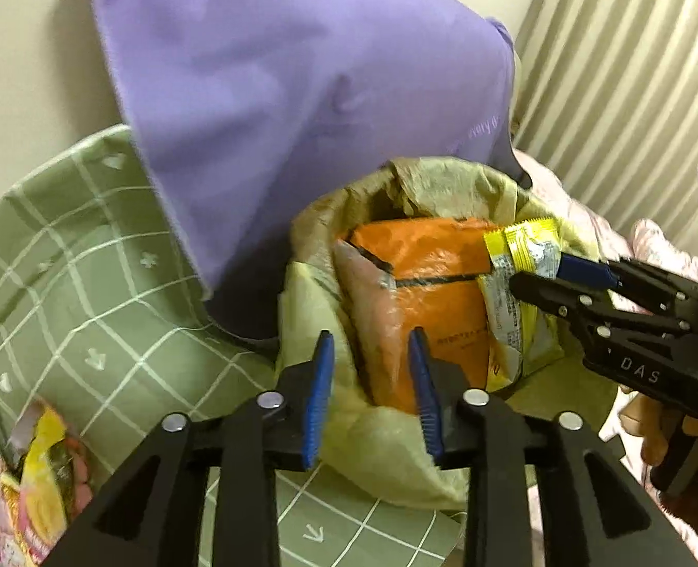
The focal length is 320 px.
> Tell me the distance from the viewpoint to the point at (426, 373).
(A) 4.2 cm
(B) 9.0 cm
B
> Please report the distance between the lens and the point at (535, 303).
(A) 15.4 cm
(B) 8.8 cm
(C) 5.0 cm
A
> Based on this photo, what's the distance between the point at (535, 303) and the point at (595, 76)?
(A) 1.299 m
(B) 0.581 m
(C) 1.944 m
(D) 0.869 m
C
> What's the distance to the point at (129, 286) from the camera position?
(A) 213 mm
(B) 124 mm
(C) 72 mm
A
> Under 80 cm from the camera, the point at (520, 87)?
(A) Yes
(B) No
B
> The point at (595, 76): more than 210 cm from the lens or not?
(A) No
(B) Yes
A
